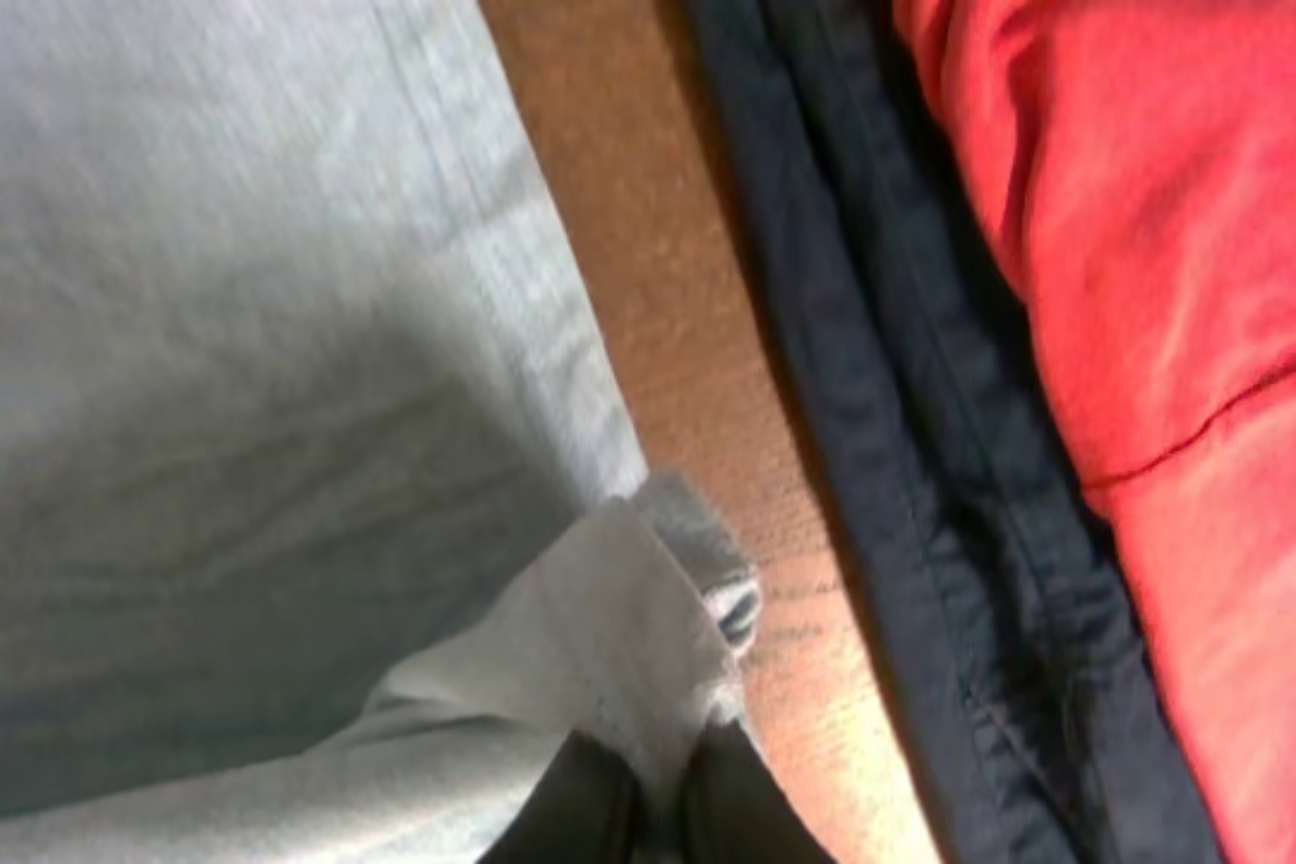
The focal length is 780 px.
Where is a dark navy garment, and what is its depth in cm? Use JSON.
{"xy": [1050, 764], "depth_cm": 18.5}
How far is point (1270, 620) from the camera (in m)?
0.171
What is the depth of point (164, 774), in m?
0.168
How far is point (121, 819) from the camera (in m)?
0.165
